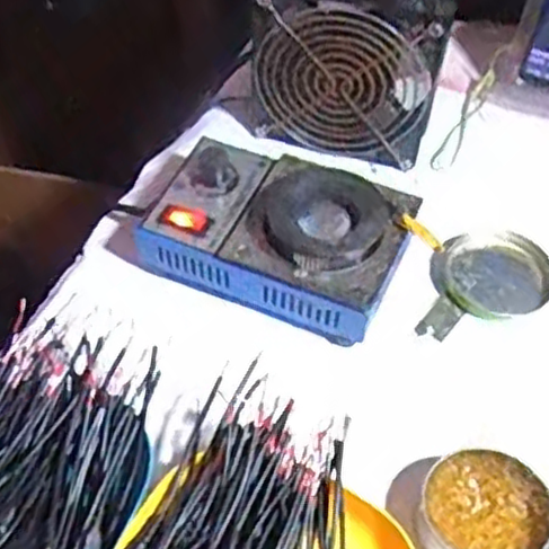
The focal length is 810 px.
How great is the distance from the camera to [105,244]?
1.751 feet

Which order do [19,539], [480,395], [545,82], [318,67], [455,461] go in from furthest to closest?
1. [545,82]
2. [318,67]
3. [480,395]
4. [455,461]
5. [19,539]

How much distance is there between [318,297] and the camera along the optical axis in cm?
46.4

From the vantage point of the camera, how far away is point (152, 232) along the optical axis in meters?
0.483

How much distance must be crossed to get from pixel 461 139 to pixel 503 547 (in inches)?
11.97

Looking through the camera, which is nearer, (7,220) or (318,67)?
(318,67)

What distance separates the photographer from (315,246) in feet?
1.542

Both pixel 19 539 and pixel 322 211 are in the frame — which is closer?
pixel 19 539

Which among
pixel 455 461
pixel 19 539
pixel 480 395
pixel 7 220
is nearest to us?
pixel 19 539

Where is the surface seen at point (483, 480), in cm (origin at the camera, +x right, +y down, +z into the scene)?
(10.6, 10.5, 41.4)

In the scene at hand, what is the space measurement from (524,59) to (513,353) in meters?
0.226

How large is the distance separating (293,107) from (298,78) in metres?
0.023

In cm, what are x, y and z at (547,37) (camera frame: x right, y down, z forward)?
(18.4, -15.9, 57.7)

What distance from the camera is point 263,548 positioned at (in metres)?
0.372

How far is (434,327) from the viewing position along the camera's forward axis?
49.3 centimetres

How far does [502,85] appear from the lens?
24.15 inches

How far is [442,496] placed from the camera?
411mm

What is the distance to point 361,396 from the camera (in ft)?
1.536

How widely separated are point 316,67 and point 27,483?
1.031 feet

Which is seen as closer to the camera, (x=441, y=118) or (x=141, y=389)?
(x=141, y=389)

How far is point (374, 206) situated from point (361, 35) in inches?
4.48

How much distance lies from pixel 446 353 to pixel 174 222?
7.06 inches

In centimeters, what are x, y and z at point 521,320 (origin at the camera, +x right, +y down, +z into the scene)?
(14.8, 2.8, 49.9)
